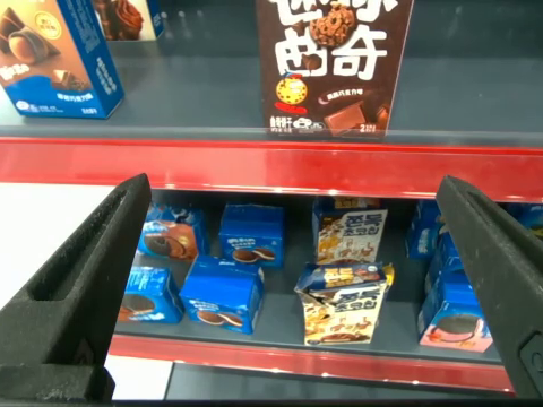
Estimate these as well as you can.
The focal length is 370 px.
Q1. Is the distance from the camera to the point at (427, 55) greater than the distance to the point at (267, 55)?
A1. Yes.

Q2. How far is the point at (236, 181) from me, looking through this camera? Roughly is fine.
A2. 30 cm.

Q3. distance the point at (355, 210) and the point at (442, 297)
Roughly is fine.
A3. 16 cm.

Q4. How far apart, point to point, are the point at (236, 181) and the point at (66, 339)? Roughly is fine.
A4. 23 cm.

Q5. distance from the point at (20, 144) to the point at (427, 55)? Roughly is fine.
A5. 37 cm.

